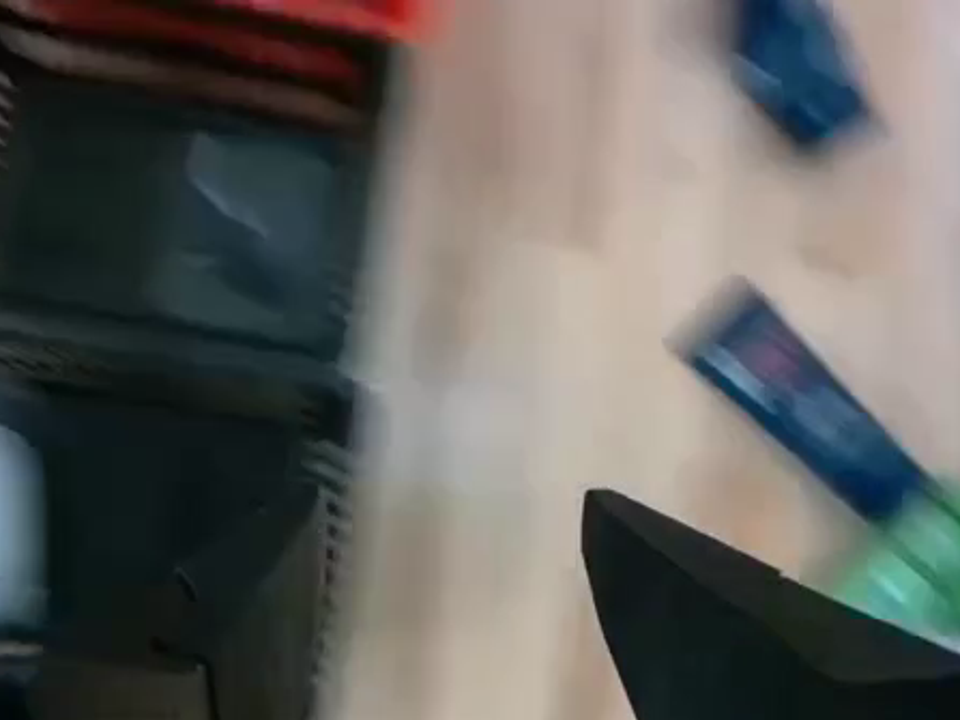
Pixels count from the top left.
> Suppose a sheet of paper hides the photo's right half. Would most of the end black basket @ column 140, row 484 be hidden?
No.
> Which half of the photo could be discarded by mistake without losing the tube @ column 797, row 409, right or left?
Left.
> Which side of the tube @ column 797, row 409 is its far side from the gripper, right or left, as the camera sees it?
Right.
